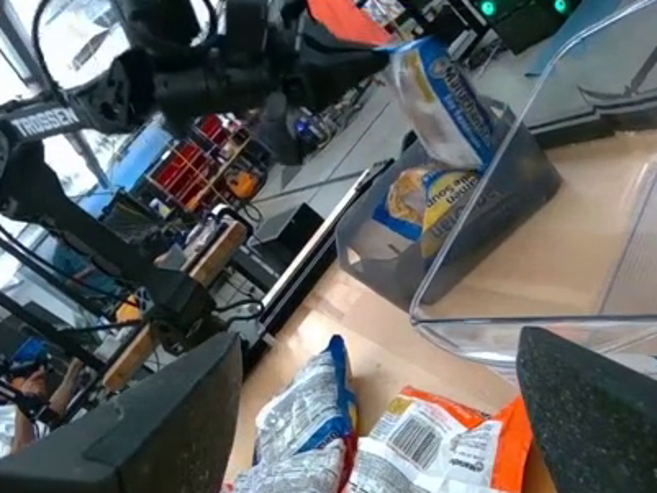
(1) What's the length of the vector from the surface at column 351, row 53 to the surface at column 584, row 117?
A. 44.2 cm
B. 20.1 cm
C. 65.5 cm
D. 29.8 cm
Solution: B
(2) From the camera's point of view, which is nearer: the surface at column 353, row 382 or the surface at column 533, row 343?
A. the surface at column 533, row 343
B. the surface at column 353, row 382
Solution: A
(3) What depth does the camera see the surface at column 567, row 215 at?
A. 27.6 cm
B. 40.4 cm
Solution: B
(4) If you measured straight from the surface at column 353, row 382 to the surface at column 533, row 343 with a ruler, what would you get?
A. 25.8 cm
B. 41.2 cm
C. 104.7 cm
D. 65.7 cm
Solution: B
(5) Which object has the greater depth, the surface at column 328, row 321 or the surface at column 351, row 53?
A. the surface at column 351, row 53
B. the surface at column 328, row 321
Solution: B
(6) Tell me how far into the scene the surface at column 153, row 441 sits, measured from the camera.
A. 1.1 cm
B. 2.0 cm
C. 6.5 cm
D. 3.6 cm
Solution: C
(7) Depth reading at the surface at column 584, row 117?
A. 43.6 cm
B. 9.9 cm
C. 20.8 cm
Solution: A
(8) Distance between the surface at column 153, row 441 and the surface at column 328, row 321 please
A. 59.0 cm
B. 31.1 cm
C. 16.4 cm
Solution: A
